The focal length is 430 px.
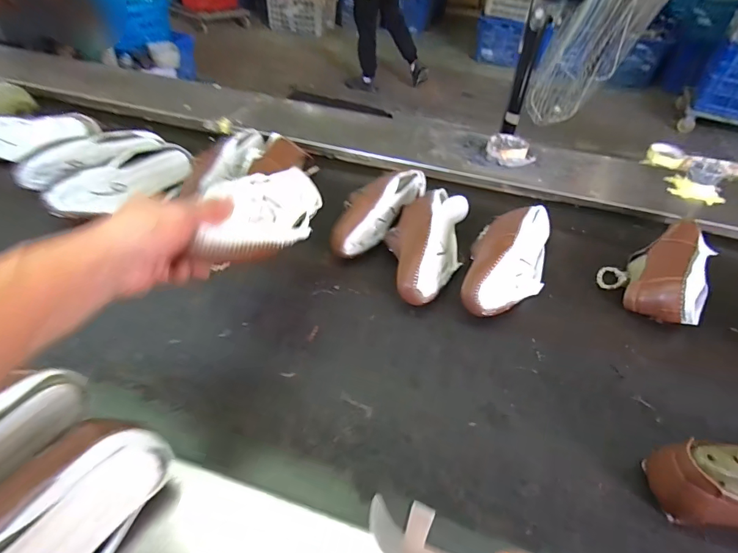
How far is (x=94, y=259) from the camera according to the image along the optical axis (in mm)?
311

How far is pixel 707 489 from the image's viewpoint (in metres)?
0.40

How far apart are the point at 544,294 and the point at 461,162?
36.4 centimetres

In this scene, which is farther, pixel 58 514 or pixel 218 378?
pixel 218 378

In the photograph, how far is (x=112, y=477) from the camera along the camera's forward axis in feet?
1.09

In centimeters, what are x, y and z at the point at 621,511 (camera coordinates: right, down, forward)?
(25.2, 23.6, 42.8)

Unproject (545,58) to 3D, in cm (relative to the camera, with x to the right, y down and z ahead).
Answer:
(42.0, -51.7, 101.6)

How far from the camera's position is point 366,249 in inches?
27.69

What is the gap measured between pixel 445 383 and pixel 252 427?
0.23m

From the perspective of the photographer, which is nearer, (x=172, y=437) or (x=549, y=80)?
(x=172, y=437)

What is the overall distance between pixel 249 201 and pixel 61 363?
335 mm

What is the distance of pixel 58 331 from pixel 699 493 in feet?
1.86

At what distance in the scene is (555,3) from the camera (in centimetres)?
95.3

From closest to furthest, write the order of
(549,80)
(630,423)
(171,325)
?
(630,423)
(171,325)
(549,80)

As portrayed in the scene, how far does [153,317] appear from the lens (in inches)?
22.61

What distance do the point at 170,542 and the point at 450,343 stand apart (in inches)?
14.92

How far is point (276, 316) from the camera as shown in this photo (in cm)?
59.6

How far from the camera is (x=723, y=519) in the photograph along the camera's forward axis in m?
0.39

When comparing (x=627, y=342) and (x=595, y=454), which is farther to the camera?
(x=627, y=342)

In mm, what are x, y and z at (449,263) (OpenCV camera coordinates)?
(127, -20, 675)

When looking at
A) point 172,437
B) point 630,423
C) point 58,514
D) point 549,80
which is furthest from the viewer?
point 549,80

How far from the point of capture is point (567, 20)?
0.96 m

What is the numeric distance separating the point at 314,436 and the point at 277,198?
0.902 feet
